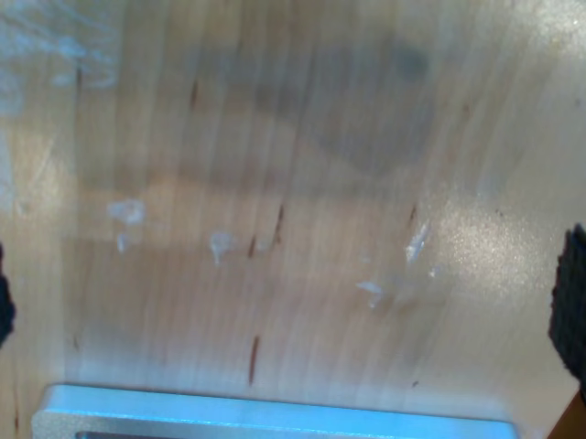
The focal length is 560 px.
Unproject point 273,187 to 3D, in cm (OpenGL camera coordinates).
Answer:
(-0.7, 0.8, -13.9)

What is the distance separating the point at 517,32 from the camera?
0.400 feet

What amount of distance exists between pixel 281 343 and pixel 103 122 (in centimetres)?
8.2

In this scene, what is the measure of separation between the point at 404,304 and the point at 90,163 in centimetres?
9.3

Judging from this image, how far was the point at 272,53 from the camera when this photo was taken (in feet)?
0.399

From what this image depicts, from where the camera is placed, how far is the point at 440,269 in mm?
156

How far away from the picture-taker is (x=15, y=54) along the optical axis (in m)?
0.120

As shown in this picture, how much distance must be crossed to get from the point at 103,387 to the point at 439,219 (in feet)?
0.375

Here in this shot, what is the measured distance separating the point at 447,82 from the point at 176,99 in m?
0.061

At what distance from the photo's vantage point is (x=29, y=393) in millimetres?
174

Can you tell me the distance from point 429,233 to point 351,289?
0.089ft

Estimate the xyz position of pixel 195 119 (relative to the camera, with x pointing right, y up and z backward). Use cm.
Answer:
(-2.4, 2.3, -12.9)

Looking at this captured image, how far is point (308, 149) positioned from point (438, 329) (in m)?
0.072

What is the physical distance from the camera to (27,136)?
0.129m

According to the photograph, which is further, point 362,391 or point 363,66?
point 362,391

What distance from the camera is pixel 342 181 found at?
0.457ft

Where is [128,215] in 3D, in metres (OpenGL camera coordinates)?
(-0.043, 0.001, -0.142)

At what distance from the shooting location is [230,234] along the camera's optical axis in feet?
0.480

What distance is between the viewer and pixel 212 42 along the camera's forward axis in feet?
0.394

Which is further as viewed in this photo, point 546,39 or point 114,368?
point 114,368
